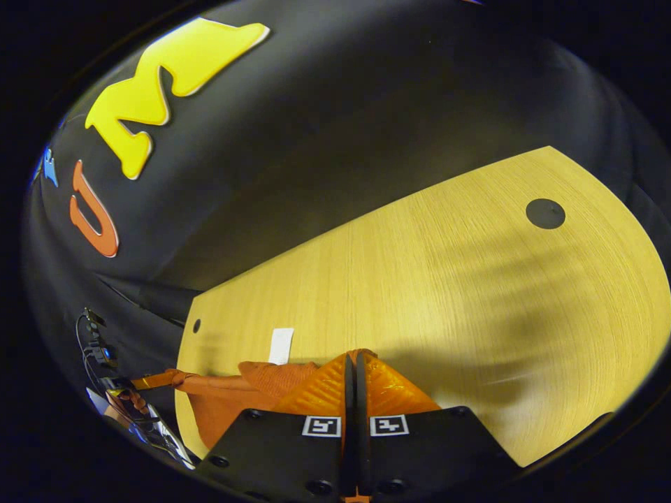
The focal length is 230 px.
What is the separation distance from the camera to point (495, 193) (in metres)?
0.25

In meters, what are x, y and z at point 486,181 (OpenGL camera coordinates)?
(0.227, 0.124, -0.272)

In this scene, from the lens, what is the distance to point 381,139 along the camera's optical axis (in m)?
0.25

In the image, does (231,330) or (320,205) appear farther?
(231,330)

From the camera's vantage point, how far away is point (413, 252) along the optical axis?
0.28 metres

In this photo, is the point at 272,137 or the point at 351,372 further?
the point at 272,137

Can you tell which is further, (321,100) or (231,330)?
(231,330)

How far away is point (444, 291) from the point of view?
225mm

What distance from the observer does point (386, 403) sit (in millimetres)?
78

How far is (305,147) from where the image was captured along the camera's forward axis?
254 mm

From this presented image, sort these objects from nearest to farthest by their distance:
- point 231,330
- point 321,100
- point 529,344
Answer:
1. point 529,344
2. point 321,100
3. point 231,330

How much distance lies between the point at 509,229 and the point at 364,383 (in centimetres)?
25.5

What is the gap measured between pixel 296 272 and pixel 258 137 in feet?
0.88

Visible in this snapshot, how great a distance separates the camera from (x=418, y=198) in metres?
0.34

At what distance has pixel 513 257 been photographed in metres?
0.19

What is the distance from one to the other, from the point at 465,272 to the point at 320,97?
28.1 cm

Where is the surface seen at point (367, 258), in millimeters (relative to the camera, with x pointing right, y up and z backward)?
(46, -12, -326)

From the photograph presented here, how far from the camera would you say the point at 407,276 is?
267 mm

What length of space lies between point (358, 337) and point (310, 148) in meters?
0.27

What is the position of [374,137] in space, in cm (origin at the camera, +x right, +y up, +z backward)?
(4.6, 16.5, -24.8)

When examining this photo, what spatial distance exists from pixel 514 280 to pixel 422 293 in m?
0.11

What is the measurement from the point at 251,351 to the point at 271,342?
0.06m

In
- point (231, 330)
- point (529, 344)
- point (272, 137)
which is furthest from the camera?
point (231, 330)
